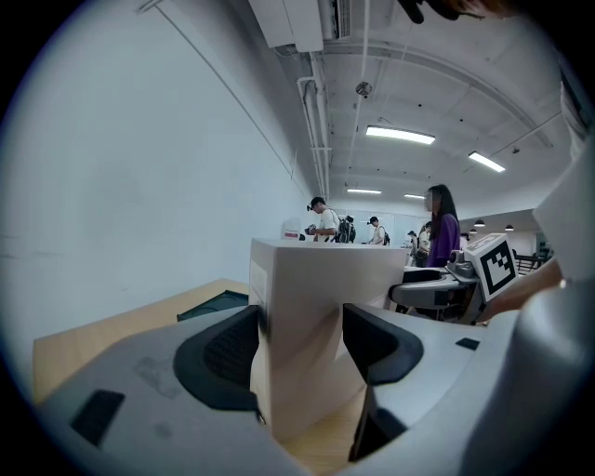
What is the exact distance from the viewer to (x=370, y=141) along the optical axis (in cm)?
301.7

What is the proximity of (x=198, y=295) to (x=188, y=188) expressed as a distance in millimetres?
546

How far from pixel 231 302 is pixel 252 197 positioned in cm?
100.7

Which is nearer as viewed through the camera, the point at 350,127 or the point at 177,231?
the point at 177,231

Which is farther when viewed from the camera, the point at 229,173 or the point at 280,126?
the point at 280,126

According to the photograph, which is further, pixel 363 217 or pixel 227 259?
pixel 363 217

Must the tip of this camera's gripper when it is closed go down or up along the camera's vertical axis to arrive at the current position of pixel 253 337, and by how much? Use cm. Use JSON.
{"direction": "down", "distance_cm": 3.0}

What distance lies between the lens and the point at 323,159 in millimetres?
2700

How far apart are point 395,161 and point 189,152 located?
503.1 centimetres

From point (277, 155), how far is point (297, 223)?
1.005 meters

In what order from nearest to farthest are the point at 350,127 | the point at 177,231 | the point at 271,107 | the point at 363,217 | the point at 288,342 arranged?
the point at 288,342, the point at 177,231, the point at 271,107, the point at 350,127, the point at 363,217

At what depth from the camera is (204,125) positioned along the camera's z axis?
1.952ft

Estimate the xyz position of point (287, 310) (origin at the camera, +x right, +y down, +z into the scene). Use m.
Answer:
(-0.009, 0.055, 0.098)

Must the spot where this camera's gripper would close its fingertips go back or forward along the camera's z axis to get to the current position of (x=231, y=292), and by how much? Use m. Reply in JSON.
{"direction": "forward", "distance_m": 0.400}

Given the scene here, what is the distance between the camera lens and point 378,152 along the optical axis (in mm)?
3382

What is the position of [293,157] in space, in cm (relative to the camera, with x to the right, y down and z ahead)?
(-10.6, -143.6, 233.2)

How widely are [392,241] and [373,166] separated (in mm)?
2767

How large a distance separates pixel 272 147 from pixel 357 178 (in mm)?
4308

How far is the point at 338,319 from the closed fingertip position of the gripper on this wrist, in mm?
38

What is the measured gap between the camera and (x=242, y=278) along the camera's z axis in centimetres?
116.4

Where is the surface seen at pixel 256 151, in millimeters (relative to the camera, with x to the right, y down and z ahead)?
(-412, -825, 1191)

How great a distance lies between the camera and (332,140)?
3272mm

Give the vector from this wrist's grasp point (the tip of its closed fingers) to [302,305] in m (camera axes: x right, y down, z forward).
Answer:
(-0.005, 0.000, -0.007)

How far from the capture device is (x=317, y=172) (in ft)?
10.640

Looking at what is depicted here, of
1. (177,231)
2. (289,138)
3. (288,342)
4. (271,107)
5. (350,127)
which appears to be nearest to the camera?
(288,342)

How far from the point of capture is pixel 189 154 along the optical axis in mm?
556

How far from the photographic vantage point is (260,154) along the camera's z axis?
1285mm
